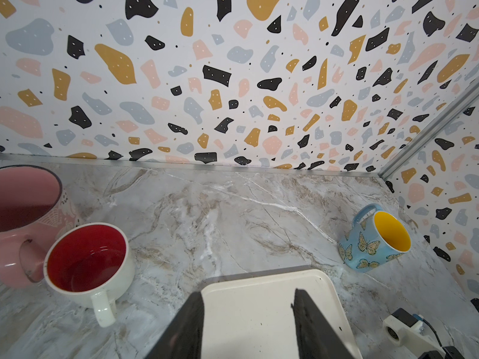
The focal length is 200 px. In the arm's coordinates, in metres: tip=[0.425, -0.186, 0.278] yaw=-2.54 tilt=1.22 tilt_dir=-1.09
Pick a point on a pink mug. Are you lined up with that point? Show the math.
Pink mug: at (21, 212)
Spot straight below the gripper: (193, 354)
Gap right in the picture ≈ -0.257 m
Gap up in the picture ≈ 0.131 m
Picture right, in the arm's axes = (cos(yaw), sin(yaw)) = (cos(-2.54), sin(-2.54)) = (-0.824, -0.566)
Picture up, in the arm's axes = (-sin(yaw), cos(yaw)) = (0.566, -0.824)
Move = gap right · picture right + gap up · picture up = -0.257 · (-0.824, -0.566) + 0.131 · (0.566, -0.824) = (0.286, 0.038) m
New position = tip + move = (0.425, -0.186) + (0.286, 0.038) = (0.711, -0.148) m
Distance to move = √(0.286² + 0.038²) = 0.289 m
Lined up (within 0.02 m)? 0.289 ≥ 0.02, so no
